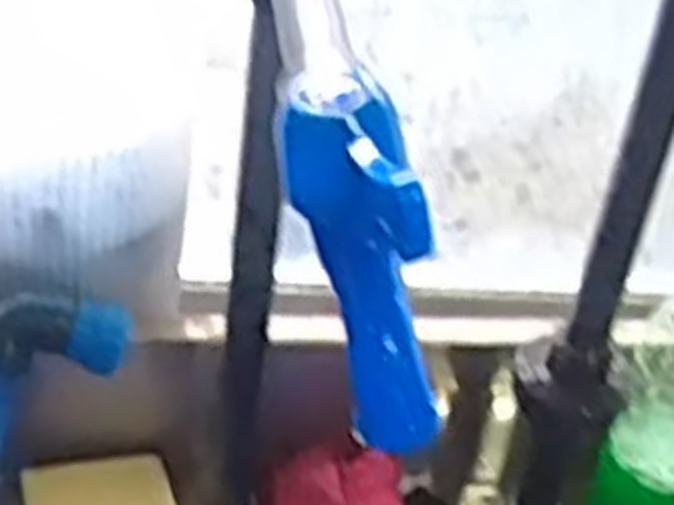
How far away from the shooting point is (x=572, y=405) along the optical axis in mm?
628

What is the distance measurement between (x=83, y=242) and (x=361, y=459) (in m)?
0.176

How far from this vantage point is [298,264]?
2.752 ft

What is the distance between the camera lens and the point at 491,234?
841mm

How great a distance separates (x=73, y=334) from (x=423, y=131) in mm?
242

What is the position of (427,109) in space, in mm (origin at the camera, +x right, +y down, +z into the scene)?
(49, -79, 787)

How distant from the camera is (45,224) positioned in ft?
2.151

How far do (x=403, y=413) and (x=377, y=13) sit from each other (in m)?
0.445

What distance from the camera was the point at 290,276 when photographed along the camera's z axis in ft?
2.778

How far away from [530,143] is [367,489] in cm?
23.1

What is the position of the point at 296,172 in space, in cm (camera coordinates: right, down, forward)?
(-0.9, -1.9, 32.7)

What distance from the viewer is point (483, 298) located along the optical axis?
848mm

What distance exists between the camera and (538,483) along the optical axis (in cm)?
68.4

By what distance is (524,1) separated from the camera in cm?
75.4

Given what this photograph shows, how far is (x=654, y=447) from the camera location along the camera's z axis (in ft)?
2.229

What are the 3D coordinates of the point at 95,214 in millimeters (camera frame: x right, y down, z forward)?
(-114, -18, 658)
